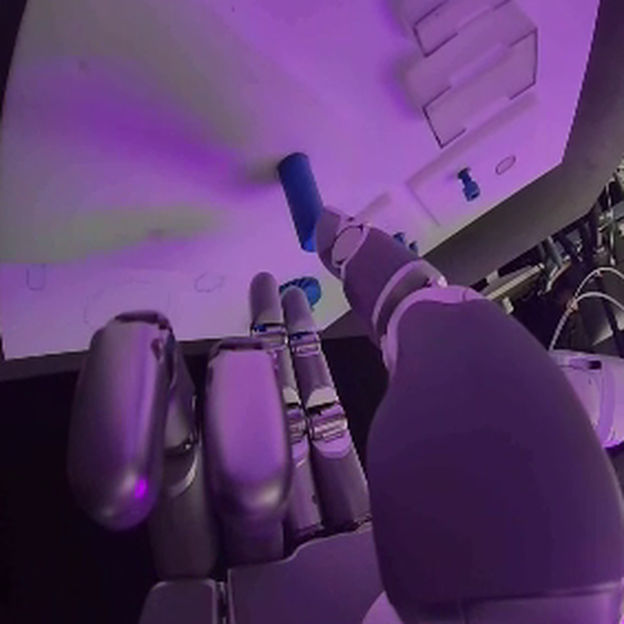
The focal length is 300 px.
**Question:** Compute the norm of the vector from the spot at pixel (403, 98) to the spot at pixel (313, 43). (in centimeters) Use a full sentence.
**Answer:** The direct distance between the spot at pixel (403, 98) and the spot at pixel (313, 43) works out to 6.3 centimeters.

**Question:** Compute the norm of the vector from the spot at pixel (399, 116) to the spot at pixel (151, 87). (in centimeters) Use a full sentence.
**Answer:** The direct distance between the spot at pixel (399, 116) and the spot at pixel (151, 87) works out to 12.8 centimeters.

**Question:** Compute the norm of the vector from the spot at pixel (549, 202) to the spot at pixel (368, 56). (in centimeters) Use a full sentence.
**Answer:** The direct distance between the spot at pixel (549, 202) and the spot at pixel (368, 56) works out to 43.5 centimeters.

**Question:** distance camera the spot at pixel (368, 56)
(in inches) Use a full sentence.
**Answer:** The spot at pixel (368, 56) is at a depth of 4.7 inches.

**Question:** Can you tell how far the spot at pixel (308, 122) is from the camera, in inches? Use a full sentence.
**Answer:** From where the picture was taken, the spot at pixel (308, 122) is about 5.7 inches away.

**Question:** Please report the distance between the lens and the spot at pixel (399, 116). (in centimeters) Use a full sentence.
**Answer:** From the viewpoint of this photo, the spot at pixel (399, 116) is 15.7 centimeters away.

